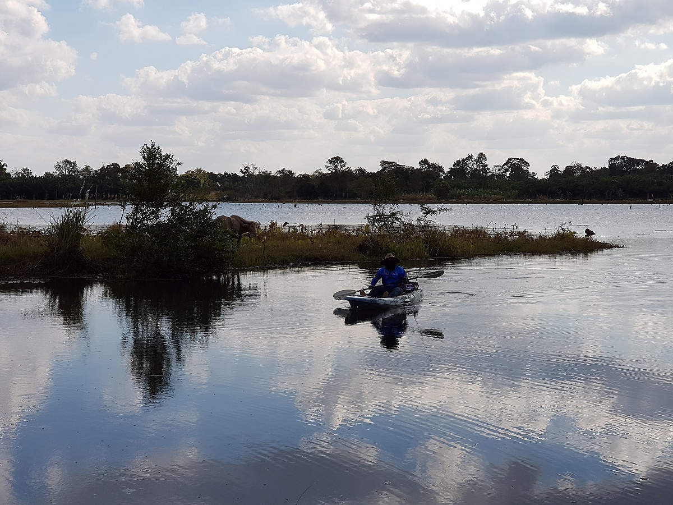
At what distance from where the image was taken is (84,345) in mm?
12133

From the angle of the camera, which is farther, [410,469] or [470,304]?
[470,304]

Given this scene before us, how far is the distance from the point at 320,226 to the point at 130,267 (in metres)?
22.4

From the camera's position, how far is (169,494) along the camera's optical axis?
6.34 meters

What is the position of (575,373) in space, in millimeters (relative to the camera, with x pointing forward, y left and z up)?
(10547, -3604, -1830)

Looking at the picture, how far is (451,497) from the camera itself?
249 inches

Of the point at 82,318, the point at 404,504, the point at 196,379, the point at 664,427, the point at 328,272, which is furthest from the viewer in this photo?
the point at 328,272

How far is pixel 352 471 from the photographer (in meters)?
6.86

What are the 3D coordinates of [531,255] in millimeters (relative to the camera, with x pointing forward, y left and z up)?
(31000, -8656, -112)

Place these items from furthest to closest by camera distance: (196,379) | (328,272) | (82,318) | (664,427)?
(328,272), (82,318), (196,379), (664,427)

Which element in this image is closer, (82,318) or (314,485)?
(314,485)

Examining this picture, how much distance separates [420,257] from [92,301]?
1471 centimetres

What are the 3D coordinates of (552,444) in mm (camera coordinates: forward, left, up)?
(7629, -2356, -2094)

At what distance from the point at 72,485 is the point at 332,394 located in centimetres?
373

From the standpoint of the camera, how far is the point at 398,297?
1656cm

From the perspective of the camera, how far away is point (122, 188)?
21.5m

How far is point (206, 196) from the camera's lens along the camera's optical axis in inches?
910

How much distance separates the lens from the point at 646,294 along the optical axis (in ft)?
62.2

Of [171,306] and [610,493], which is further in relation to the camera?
[171,306]

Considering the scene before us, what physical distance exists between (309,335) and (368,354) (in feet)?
5.81

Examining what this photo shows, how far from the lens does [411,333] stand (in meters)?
13.7

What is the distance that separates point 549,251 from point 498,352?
71.2 feet

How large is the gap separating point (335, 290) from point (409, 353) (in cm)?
754
